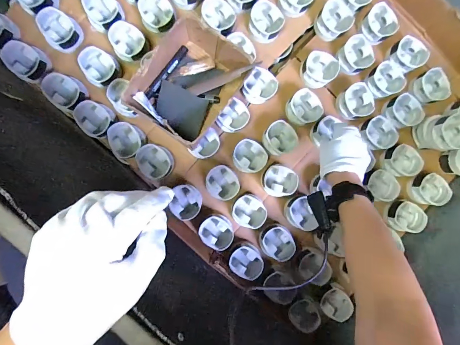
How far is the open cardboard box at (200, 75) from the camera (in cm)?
57.5
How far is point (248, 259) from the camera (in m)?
0.614
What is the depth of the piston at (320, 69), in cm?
65.5
